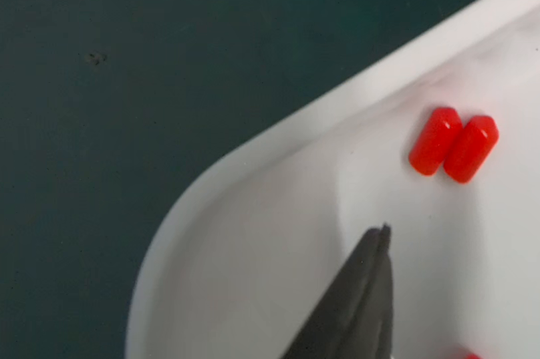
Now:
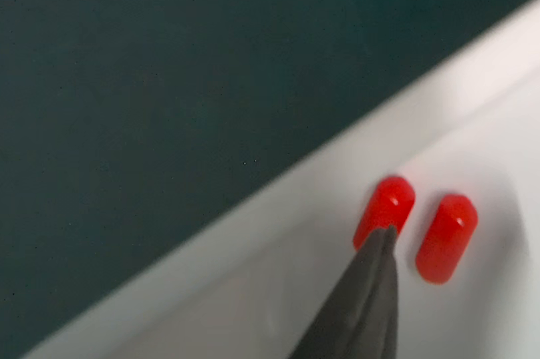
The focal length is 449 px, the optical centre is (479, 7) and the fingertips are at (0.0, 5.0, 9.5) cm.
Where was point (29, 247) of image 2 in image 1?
[142, 153]
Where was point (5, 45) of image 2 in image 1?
out of view
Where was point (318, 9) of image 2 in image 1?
out of view
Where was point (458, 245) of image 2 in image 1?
[481, 153]
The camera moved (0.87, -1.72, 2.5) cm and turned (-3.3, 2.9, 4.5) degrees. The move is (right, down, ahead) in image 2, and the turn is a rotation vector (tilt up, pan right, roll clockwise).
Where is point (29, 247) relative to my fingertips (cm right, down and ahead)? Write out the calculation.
Same point in image 1: (142, 153)
Lens distortion: small
With the camera's turn undone = (142, 153) rotated by (3.3, -2.9, -4.5) degrees = (124, 157)
Disparity in x = 124 - 29 = 95 px
Pixels from centre = 124 - 479 = -355 px
Depth = (focal length · move right - pixels from centre · move ahead) / disparity = (449 · 0.87 - (-355) · 2.5) / 95 = (390.63 - (-887.5)) / 95 = 1278.13 / 95 = 13.5 cm
Right of the camera ≈ -13.6 cm
Down from the camera ≈ 6.8 cm
Offset = (right, down, depth) - fingertips = (-13.6, 6.8, 13.5) - (0.0, 5.0, 9.5) = (-13.6, 1.8, 4.0) cm
Would the fingertips close on that exact spot? no
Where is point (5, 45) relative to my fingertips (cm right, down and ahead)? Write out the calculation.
Same point in image 1: out of view, so can't triangulate
Depth ≈ 12.3 cm
Right of the camera = (x - centre x) · depth / focal length = (5 - 479) · 12.3 / 449 = -13.0 cm
Down from the camera = (y - centre y) · depth / focal length = (45 - 7) · 12.3 / 449 = 1.0 cm
Offset = (right, down, depth) - fingertips = (-13.0, 1.0, 12.3) - (0.0, 5.0, 9.5) = (-13.0, -4.0, 2.8) cm
Would the fingertips close on that exact spot? no
